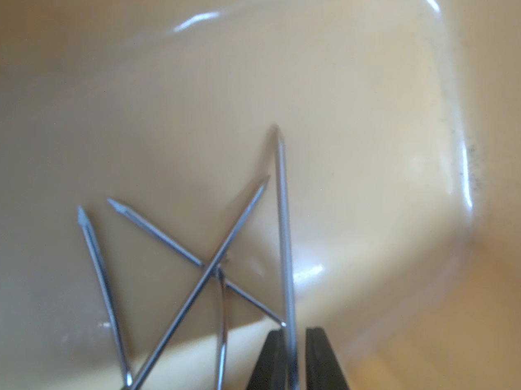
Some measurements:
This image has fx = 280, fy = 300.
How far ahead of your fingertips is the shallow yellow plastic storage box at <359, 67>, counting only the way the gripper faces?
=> about 0.044 m
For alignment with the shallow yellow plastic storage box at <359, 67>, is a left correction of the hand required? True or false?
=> false
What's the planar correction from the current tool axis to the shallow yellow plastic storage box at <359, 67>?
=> right 0.022 m and up 0.077 m
